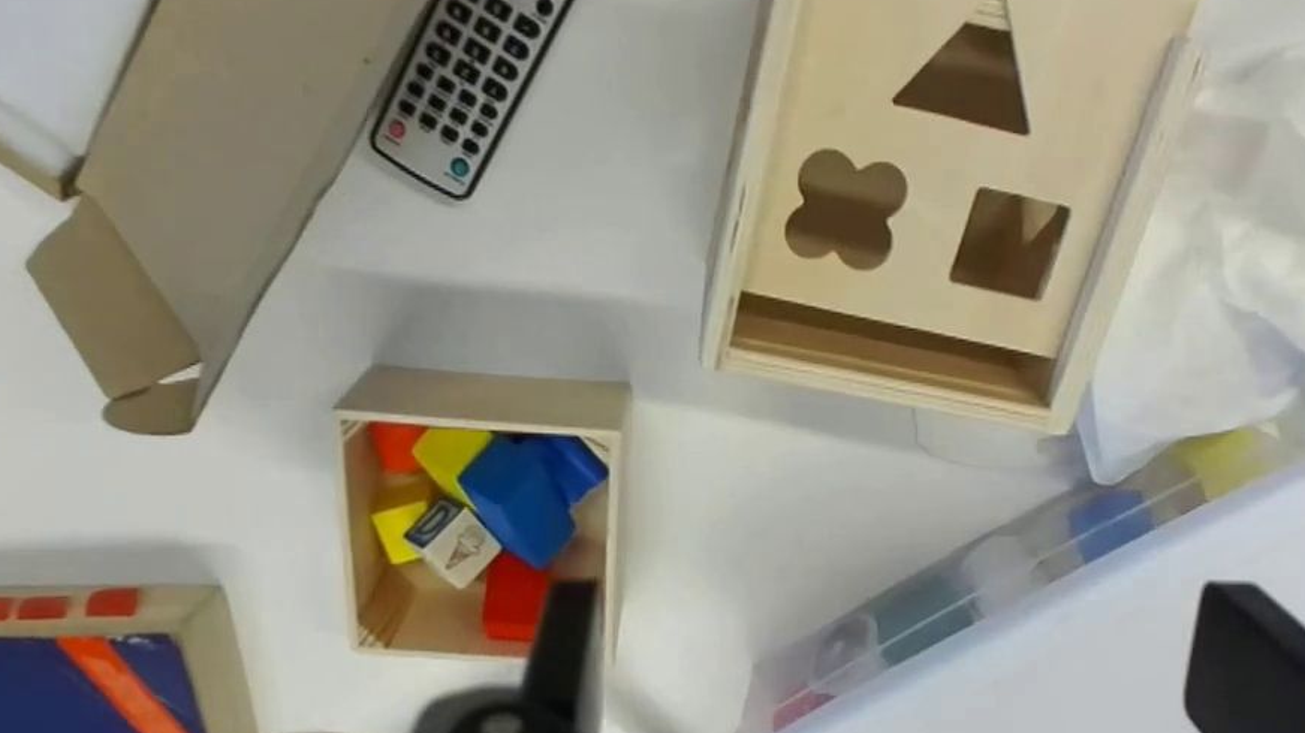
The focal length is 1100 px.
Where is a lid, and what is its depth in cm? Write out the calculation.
Location: (925, 178)
Opposite edges: (738, 127), (1153, 208)
Span in the image = sqrt((1153 - 738)**2 + (208 - 127)**2) = 423 px
Actual span ~ 14.8 cm
Distance = focal length * actual span / span in the image = 1100 * 14.8 / 423 = 38.5 cm
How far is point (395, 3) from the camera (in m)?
0.336
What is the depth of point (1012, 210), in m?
0.402
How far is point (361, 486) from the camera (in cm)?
52.8
